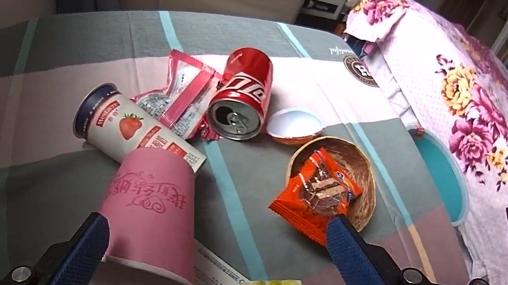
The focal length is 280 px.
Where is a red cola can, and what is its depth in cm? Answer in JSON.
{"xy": [241, 94], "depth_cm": 25.1}
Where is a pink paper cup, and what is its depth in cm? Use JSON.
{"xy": [150, 214], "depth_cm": 13.9}
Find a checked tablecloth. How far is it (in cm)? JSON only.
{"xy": [283, 241], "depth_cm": 23.4}
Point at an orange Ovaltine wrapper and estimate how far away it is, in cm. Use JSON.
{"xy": [315, 200], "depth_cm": 20.7}
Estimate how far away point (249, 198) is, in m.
0.253
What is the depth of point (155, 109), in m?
0.256
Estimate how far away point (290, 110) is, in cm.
31.4
